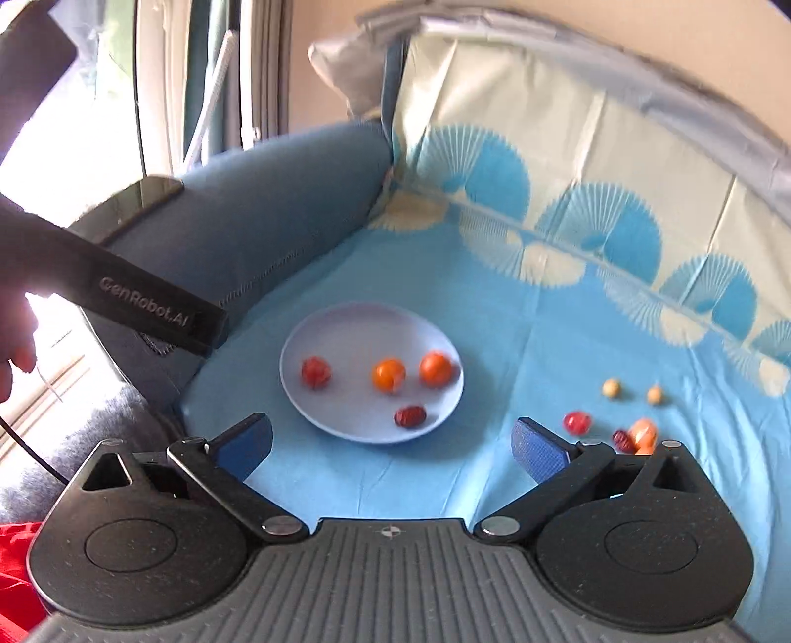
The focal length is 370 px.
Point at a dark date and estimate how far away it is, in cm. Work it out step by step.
Pixel: (410, 416)
Endpoints: (393, 417), (426, 417)
Apparent size = 426 - 393 = 33 px
True size ≈ 3.4 cm
Depth = focal length · true size / apparent size = 370 · 3.4 / 33 = 38.1 cm
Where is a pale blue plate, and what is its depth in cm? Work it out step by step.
Pixel: (322, 324)
Endpoints: (279, 373), (462, 373)
Apparent size = 462 - 279 = 183 px
True size ≈ 19.8 cm
Depth = focal length · true size / apparent size = 370 · 19.8 / 183 = 40.0 cm
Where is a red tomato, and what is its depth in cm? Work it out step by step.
Pixel: (316, 372)
Endpoints: (310, 389), (321, 358)
Apparent size = √((321 - 310)² + (389 - 358)²) = 33 px
True size ≈ 3.4 cm
Depth = focal length · true size / apparent size = 370 · 3.4 / 33 = 38.1 cm
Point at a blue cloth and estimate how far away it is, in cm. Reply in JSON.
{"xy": [519, 346], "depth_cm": 48.9}
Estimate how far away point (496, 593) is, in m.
0.042
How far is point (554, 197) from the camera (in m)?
0.640
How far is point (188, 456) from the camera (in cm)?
7.8
